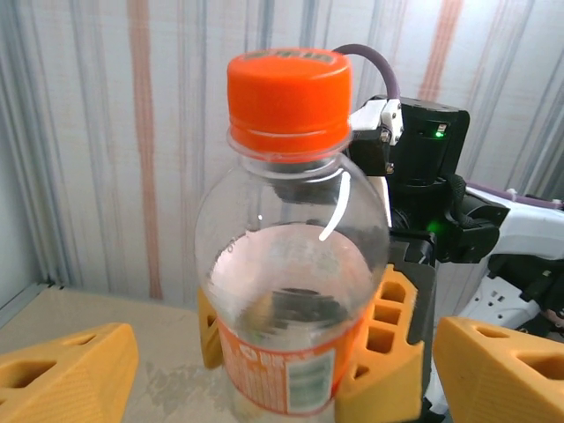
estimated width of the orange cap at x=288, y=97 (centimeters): 2.9
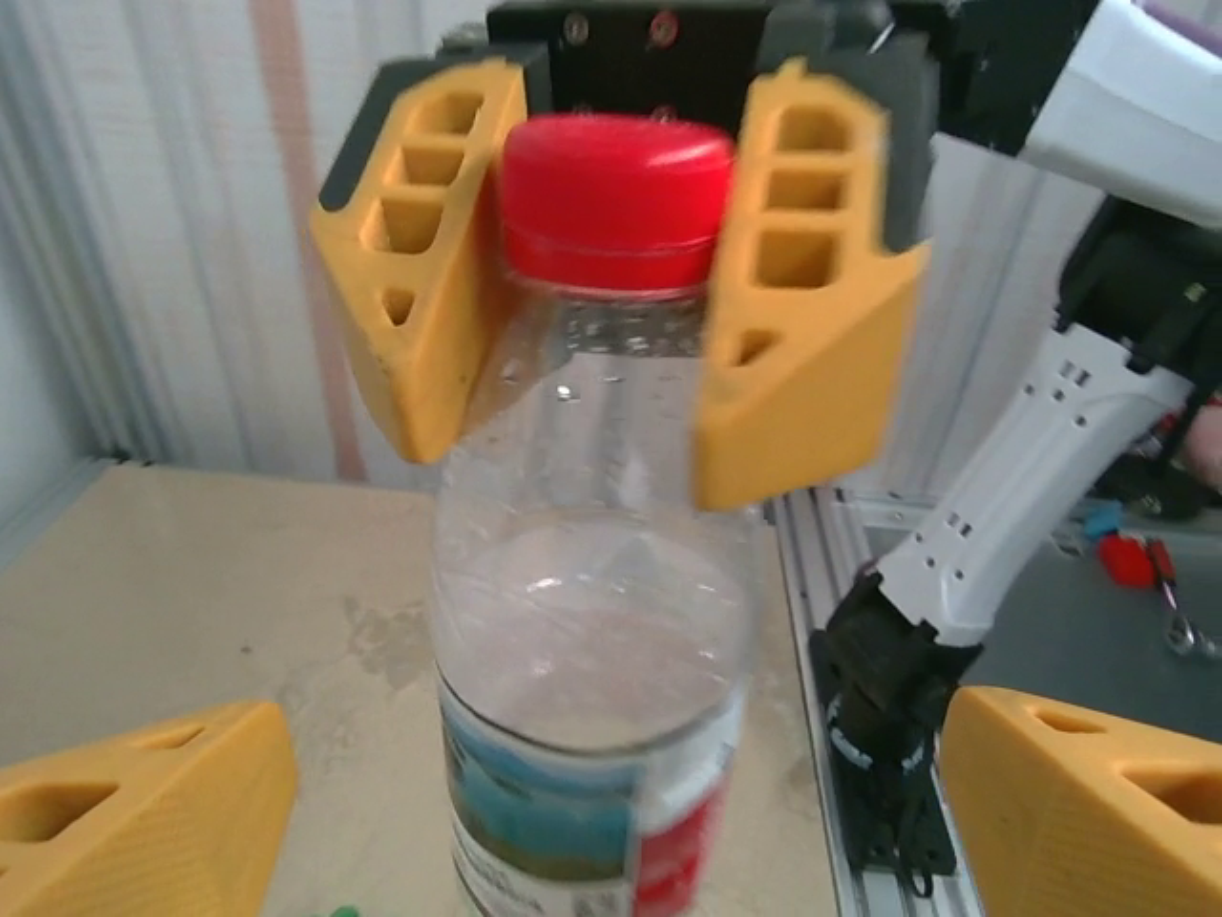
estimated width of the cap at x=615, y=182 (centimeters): 3.1
